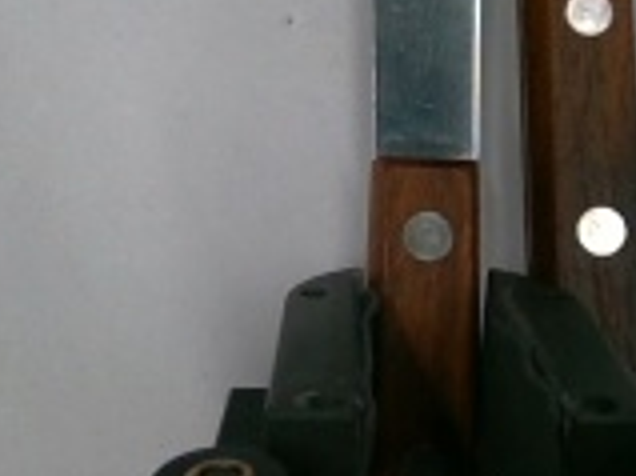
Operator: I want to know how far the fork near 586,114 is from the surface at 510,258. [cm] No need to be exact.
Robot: About 2 centimetres.
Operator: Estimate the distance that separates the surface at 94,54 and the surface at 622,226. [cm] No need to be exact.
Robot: About 7 centimetres.
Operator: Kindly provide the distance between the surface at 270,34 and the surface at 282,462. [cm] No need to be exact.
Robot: About 6 centimetres.
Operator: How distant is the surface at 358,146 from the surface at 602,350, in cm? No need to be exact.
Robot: About 5 centimetres.
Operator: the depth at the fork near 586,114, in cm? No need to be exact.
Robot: About 10 centimetres.
